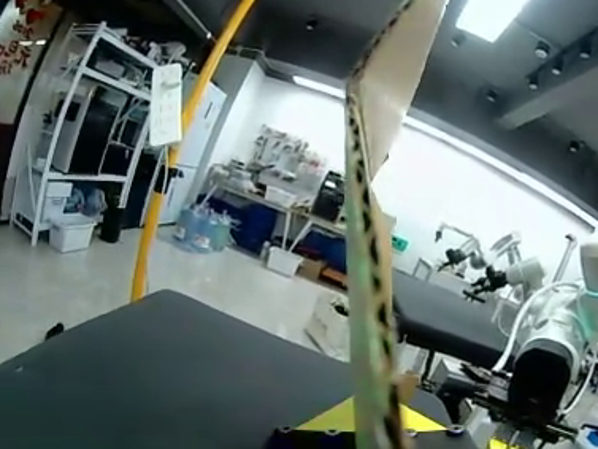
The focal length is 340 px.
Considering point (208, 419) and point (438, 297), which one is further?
point (438, 297)

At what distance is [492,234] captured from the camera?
160.85 inches

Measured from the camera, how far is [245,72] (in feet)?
14.805

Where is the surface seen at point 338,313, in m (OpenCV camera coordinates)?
(0.253, 0.580, 2.127)

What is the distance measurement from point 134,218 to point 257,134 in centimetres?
224.7

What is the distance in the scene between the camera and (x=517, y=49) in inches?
103.99

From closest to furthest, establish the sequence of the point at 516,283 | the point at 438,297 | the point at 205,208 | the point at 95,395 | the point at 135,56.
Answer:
the point at 95,395
the point at 516,283
the point at 438,297
the point at 135,56
the point at 205,208

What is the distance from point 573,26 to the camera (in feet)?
5.816

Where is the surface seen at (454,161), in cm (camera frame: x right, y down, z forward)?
(210.4, -94.5, 425.4)

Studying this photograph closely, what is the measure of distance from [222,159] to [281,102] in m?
1.221

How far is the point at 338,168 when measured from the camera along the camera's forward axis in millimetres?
4648

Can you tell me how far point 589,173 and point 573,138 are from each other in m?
0.694

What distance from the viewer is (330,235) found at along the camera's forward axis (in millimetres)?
4399

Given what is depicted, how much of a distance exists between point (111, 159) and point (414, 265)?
12.790 feet

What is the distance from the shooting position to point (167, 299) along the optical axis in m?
0.681

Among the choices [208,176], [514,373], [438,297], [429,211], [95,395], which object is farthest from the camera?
[208,176]

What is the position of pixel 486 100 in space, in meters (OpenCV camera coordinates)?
(2.493, -1.857, 3.965)

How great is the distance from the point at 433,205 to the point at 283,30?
3.436 meters

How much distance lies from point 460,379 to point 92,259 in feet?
9.850

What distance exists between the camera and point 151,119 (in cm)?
85.5

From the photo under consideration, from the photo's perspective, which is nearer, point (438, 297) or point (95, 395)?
point (95, 395)

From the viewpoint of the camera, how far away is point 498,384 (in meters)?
0.311

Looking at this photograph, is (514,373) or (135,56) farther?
(135,56)
